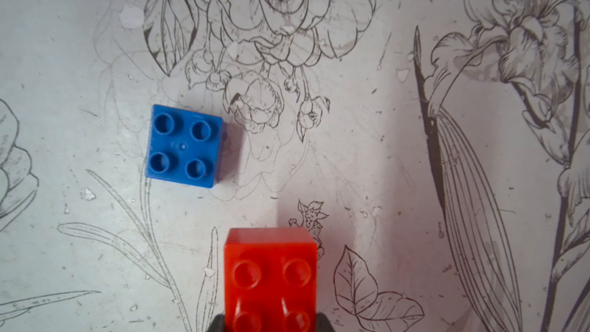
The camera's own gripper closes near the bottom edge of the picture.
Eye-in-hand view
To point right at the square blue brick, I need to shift 4.1 centimetres to the left and 4.8 centimetres up.
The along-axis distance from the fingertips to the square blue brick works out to 4.5 centimetres.
